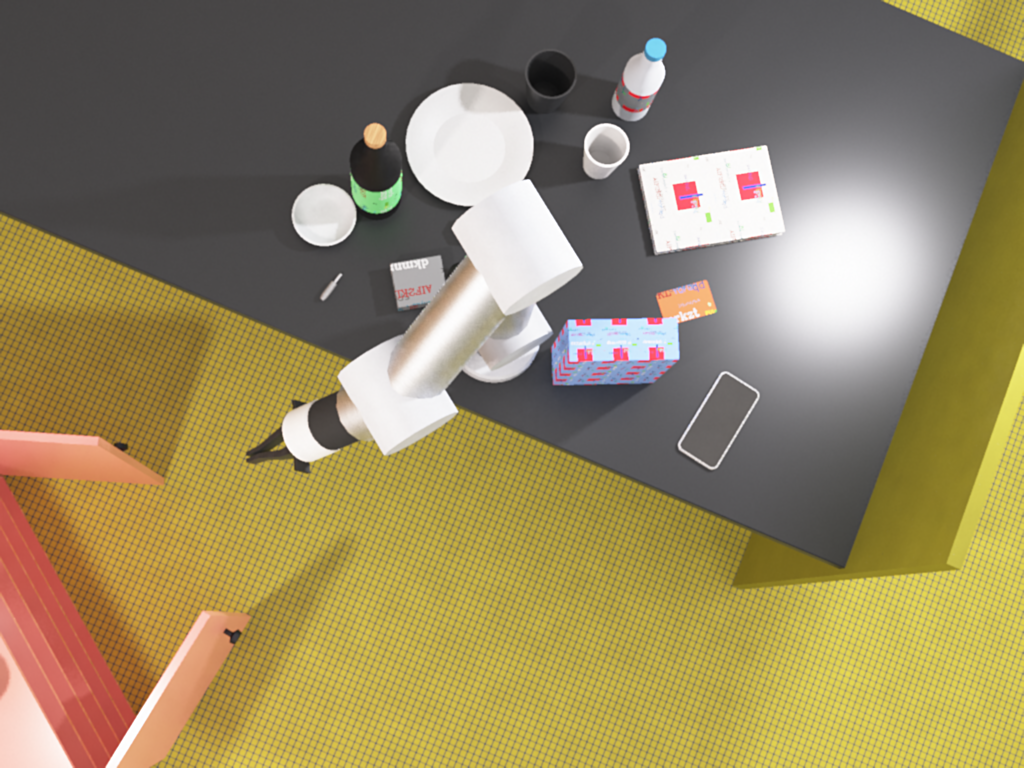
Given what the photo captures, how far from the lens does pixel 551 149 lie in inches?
91.70

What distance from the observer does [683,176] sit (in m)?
2.321

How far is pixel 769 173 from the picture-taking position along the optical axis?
2.333 meters

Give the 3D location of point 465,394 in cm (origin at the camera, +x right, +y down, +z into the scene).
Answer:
(-7.2, 1.6, 225.4)

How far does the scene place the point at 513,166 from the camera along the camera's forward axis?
2307 mm

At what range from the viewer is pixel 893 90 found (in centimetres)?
239.5

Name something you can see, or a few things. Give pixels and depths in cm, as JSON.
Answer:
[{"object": "cup", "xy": [604, 150], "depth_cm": 232.4}]

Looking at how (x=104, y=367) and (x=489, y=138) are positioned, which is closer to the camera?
(x=489, y=138)

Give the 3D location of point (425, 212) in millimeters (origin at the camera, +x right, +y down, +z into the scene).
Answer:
(-137, -271, 2295)

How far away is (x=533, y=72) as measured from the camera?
2294 millimetres

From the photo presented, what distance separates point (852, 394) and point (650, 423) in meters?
0.329

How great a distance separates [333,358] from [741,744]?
1.142 m

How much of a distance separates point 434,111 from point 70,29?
23.14 inches

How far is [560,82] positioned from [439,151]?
22.3 centimetres

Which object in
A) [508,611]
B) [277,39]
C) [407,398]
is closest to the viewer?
[407,398]

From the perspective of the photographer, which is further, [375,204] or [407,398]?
[375,204]

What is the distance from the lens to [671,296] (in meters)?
2.306

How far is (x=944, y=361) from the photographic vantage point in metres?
2.198
